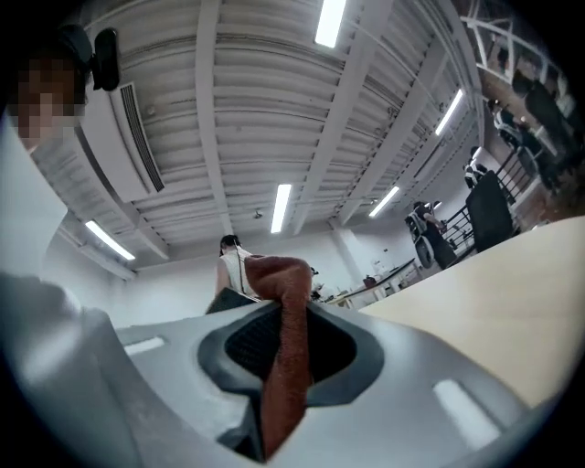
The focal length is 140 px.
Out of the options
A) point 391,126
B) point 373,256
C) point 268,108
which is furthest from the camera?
point 373,256

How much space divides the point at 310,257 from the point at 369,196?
2842mm

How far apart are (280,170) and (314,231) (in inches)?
94.64

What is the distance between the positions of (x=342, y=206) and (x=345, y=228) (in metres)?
0.760

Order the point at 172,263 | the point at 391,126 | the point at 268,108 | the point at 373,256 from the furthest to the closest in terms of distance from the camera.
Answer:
the point at 373,256
the point at 172,263
the point at 391,126
the point at 268,108

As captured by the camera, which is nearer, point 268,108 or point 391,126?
point 268,108

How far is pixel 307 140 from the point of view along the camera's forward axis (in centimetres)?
203.1

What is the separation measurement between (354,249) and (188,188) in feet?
14.271

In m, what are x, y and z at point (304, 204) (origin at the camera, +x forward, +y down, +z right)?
(3.107, -0.721, 0.243)

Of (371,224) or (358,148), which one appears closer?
(358,148)

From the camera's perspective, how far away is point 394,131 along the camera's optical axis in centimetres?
210.2

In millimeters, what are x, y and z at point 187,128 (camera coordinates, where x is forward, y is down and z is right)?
(1240, -1386, -1372)

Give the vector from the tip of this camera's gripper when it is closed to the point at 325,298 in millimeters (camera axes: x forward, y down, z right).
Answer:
(2621, 1272, 674)

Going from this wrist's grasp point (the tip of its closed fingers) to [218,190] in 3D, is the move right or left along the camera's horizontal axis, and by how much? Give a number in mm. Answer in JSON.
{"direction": "left", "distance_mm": 1226}

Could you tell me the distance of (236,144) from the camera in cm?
171.6

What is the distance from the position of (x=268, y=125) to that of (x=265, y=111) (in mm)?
201

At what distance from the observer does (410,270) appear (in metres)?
3.919

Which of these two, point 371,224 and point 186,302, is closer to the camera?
point 186,302

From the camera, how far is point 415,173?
3315mm

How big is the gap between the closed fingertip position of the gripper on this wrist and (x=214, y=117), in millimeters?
2185

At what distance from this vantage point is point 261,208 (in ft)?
10.162

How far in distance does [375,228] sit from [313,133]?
435.0 centimetres

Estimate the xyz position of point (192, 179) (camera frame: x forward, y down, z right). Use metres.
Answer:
(1.879, -0.926, -1.677)

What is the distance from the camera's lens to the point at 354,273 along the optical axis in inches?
149.85

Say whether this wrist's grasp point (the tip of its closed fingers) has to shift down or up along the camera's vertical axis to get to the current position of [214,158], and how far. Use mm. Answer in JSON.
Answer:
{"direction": "up", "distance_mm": 1104}

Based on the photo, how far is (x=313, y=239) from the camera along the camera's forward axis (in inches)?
164.31

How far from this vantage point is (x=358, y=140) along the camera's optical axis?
228.0 centimetres
